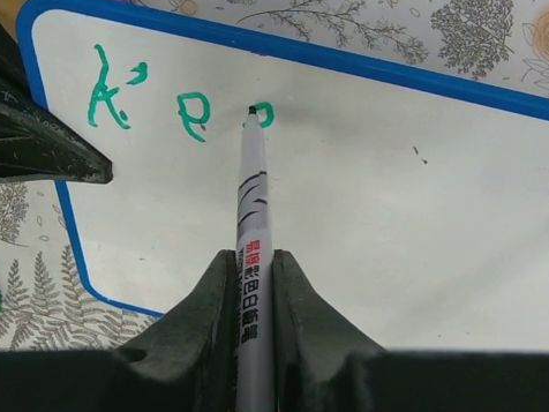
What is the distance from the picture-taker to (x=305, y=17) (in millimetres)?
336

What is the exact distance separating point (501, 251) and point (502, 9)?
207mm

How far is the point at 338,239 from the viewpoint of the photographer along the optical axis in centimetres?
23.2

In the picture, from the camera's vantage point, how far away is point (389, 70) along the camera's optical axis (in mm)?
165

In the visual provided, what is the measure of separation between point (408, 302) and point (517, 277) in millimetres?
54

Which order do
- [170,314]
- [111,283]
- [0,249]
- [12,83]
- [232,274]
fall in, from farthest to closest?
[0,249] → [111,283] → [12,83] → [232,274] → [170,314]

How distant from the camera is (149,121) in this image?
0.198m

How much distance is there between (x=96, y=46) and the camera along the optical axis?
17.6 cm

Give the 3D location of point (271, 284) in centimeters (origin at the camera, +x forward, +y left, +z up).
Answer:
(12.5, 0.1, -2.0)

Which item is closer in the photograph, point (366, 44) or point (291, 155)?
point (291, 155)

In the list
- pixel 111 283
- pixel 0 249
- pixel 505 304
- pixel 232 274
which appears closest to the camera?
pixel 232 274

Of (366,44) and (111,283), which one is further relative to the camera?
(366,44)

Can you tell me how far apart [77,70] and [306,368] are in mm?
162

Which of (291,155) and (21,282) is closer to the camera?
(291,155)

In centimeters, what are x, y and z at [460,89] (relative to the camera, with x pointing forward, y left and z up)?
(16.5, -6.1, 3.8)

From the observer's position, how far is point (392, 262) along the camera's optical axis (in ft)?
0.776

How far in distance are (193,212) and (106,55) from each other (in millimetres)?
86

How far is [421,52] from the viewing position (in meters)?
0.341

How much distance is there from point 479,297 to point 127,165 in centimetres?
17.7

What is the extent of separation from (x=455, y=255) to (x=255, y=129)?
11.2 cm

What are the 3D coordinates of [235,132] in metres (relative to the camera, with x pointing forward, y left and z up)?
(0.195, 0.015, 0.029)

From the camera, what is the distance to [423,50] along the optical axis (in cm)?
34.1

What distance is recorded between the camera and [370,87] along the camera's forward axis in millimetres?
169
